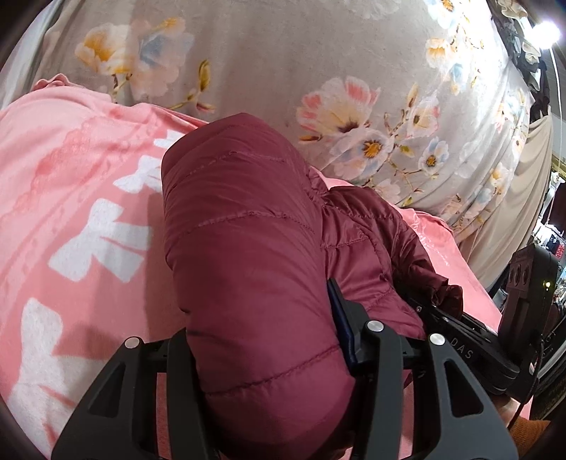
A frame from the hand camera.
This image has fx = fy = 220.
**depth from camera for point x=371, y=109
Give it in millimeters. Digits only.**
452

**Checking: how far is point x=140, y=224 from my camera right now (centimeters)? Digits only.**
19.8

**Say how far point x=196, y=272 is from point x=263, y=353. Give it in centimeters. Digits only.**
4.4

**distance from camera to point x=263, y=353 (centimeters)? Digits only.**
6.8

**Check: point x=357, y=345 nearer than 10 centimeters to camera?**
yes

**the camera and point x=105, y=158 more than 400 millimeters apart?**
no

